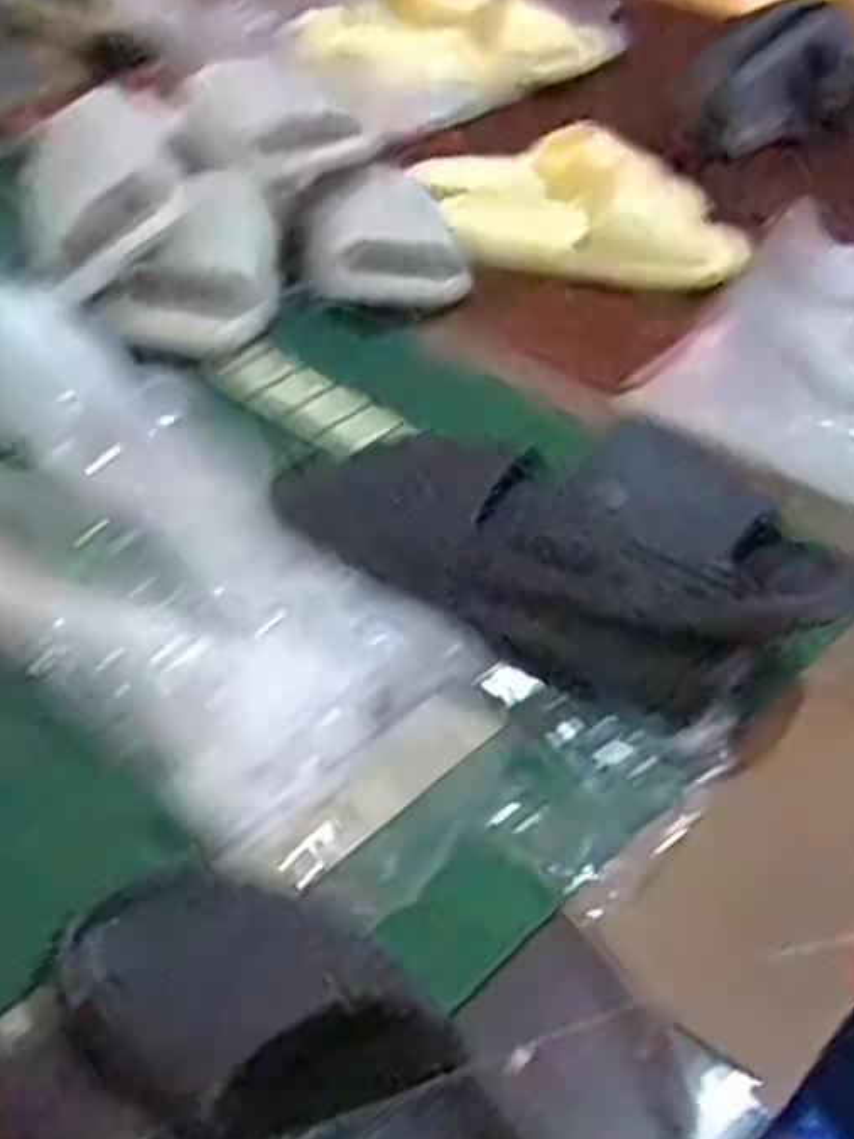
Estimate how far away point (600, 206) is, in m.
0.97
